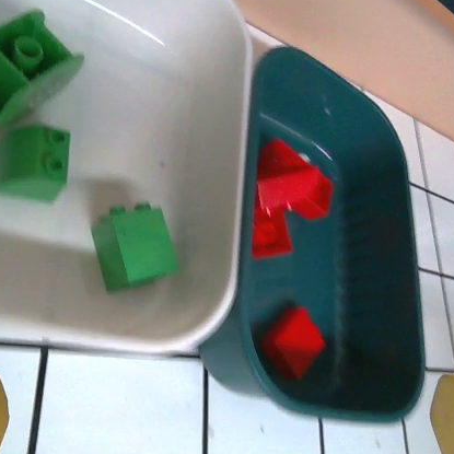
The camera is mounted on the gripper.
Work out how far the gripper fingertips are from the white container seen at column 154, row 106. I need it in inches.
9.8

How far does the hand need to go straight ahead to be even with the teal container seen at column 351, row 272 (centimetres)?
24.0

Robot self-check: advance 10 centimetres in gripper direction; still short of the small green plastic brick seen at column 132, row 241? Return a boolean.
true

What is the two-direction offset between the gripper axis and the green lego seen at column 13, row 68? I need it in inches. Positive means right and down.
(-3.9, -2.1)

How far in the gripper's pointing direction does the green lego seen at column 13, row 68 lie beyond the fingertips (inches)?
6.1

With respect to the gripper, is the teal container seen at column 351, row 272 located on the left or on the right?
right

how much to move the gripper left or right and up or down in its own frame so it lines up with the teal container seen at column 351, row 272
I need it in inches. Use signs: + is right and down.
(4.4, 4.5)

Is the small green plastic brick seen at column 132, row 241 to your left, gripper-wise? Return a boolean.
true

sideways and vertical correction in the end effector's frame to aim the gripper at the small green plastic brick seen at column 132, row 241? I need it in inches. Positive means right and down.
(-1.8, 1.3)

